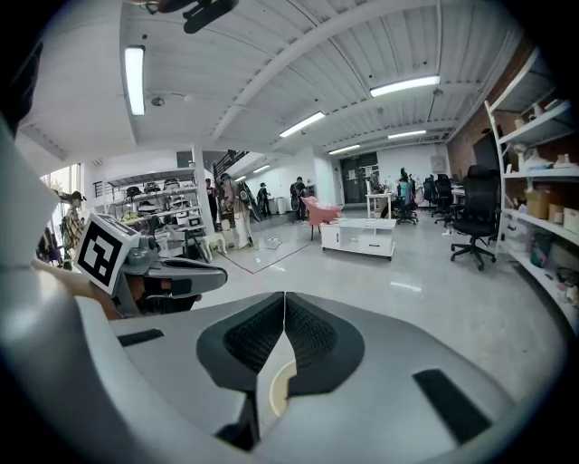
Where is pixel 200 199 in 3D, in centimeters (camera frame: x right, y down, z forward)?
(-207.2, -67.8, 295.3)

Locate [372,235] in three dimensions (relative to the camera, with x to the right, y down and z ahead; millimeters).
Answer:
(1061, 88, 1531)

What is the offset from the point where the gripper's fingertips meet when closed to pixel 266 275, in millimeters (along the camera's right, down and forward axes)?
(-238, 522, 1509)

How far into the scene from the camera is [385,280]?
3.667ft

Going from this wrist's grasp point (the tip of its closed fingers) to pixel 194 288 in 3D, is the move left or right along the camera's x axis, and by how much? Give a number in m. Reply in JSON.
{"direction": "left", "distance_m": 0.111}

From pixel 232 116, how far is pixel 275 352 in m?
3.481

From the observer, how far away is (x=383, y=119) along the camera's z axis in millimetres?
2796

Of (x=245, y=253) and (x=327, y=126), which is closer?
(x=245, y=253)

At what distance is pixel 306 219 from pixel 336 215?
2.508m

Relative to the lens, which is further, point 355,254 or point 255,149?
point 255,149

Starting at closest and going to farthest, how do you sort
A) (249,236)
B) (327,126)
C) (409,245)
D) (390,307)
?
(390,307) < (409,245) < (249,236) < (327,126)

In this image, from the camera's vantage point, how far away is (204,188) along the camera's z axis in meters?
3.010

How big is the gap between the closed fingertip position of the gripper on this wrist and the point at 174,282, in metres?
0.134

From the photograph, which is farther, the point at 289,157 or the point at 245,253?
the point at 289,157

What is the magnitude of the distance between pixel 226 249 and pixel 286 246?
1.316m

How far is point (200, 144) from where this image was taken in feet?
9.261

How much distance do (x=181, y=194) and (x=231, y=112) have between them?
1.941 m

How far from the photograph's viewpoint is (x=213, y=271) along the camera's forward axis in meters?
0.174

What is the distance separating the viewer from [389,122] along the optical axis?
2926 mm

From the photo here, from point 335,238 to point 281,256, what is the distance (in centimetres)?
85.0

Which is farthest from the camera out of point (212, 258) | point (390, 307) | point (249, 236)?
point (249, 236)

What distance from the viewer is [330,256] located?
6.104 feet

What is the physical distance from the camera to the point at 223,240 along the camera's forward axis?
2.484 m

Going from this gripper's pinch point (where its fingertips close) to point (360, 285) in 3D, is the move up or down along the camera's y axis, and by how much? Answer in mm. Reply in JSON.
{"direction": "down", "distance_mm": 487}

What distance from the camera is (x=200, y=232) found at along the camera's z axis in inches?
119.73

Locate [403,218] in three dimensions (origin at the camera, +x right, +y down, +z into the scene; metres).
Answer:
(3.045, -0.239, 2.941)

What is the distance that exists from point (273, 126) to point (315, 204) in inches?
97.61
